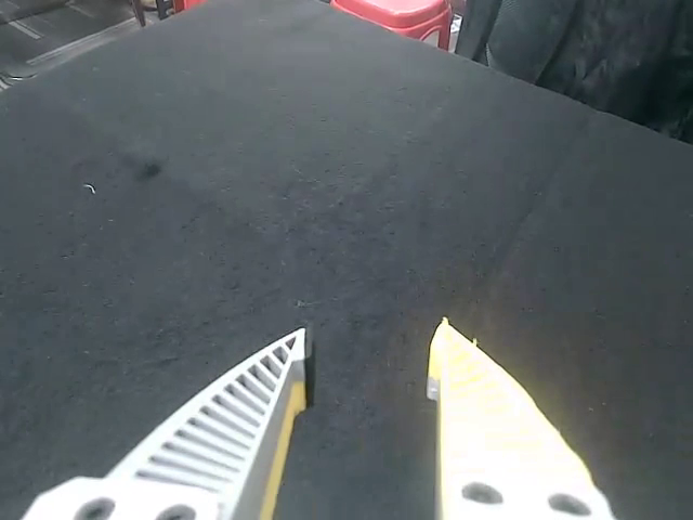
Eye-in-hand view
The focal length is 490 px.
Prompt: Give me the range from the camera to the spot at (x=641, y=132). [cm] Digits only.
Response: 40.4

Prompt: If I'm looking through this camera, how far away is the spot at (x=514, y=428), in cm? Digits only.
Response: 8.9

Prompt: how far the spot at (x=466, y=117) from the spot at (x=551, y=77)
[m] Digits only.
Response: 0.309

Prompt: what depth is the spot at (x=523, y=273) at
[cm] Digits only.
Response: 30.9

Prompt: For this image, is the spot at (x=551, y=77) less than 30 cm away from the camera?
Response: No

